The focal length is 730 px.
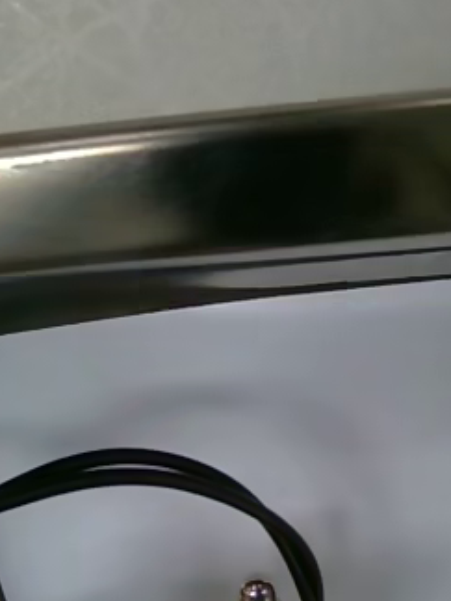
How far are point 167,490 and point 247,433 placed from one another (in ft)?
0.047

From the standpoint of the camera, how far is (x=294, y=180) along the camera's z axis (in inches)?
2.49

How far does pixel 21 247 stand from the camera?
0.066 meters

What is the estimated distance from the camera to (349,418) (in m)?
0.100

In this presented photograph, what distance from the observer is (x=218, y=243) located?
0.065m

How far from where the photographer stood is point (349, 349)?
0.318ft

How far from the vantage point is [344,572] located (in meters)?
0.106

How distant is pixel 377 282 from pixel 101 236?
0.042 metres

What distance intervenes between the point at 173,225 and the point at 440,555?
0.071 metres

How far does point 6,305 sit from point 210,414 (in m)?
0.030

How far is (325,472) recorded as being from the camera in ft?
0.334

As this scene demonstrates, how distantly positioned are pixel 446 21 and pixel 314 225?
0.130 feet

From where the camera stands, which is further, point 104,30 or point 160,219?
point 104,30

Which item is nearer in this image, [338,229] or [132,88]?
[338,229]

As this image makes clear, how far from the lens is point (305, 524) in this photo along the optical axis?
0.342ft

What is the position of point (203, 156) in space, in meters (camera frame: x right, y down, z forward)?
(-0.002, -0.012, 0.063)

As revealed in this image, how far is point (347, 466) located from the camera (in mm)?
102

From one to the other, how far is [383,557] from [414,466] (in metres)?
0.016

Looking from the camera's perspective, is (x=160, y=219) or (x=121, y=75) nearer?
(x=160, y=219)

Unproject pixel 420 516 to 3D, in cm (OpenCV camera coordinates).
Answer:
(2.9, 3.2, 10.4)

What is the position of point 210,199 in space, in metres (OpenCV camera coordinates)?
(-0.001, -0.008, 0.064)
